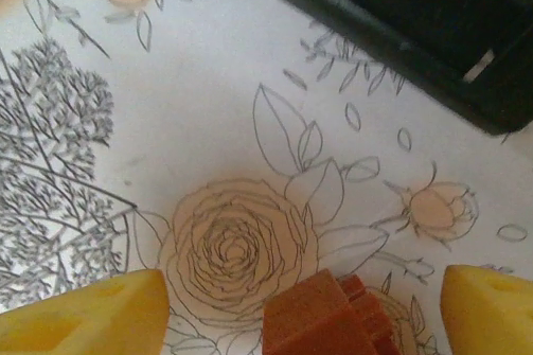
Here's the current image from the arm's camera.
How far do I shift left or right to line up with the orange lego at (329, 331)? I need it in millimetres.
Right 4 millimeters.
